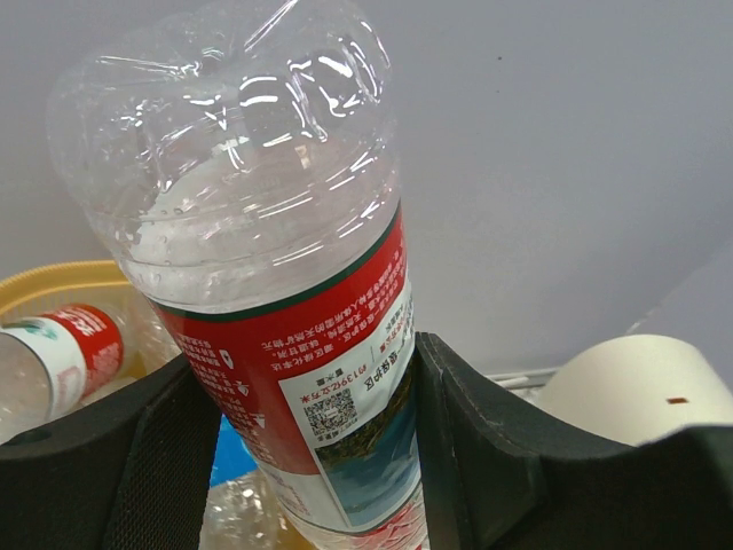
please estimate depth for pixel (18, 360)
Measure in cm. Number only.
23.7

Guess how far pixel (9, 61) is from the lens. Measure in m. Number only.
0.305

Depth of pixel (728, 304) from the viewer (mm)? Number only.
837

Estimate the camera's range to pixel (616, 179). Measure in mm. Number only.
602

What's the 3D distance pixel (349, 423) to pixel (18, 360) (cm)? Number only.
21.2

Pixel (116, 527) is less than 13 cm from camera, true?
Yes

